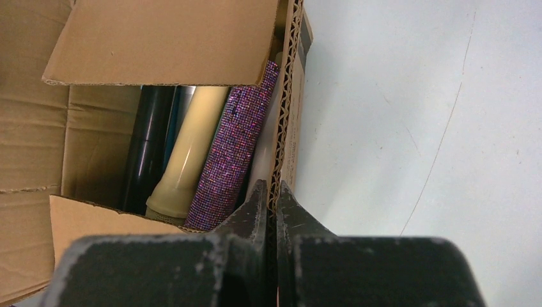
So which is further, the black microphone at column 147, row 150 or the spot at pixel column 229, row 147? the black microphone at column 147, row 150
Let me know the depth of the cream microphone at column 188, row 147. approx. 26.9 cm
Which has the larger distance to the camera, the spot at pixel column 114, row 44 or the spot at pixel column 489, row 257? the spot at pixel column 489, row 257
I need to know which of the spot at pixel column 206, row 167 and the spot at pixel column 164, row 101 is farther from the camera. the spot at pixel column 164, row 101
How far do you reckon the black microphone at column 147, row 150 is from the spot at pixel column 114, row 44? approx. 11.6 cm
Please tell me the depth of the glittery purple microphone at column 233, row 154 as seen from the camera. approx. 25.1 cm
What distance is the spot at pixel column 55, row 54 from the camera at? approx. 23.6 cm
